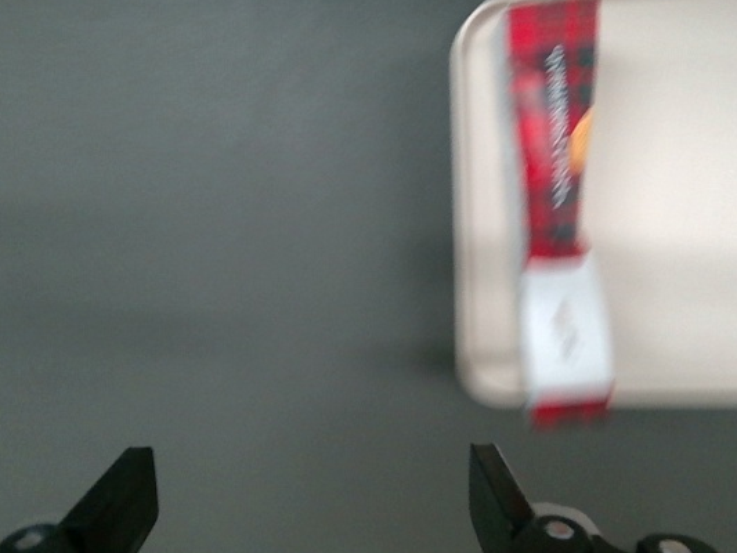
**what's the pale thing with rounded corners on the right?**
it's a cream-coloured tray, partly out of the frame.

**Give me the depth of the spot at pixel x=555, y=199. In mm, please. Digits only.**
269

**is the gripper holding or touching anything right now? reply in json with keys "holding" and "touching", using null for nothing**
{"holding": null, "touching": null}

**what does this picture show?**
a slightly blurry view of a red plaid and white packet lying over the edge of a cream tray on a dark grey surface, with two black gripper fingers at the bottom.

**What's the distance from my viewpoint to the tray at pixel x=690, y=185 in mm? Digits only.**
347

